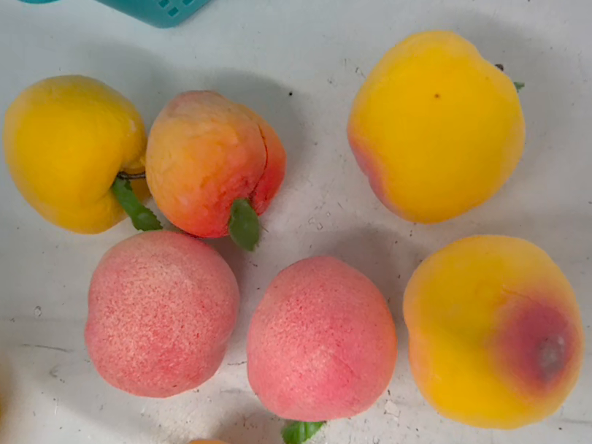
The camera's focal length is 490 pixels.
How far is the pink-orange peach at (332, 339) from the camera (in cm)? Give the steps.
Actual span ≈ 6.7 cm
Opposite edges: (248, 339), (396, 339)
Span in pixels = 396 - 248 = 148 px
Distance = focal length × actual span / span in pixels = 490 × 6.7 / 148 = 22.2 cm
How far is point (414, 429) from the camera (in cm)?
26.0
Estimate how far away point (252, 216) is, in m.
0.26
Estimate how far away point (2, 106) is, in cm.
33.8
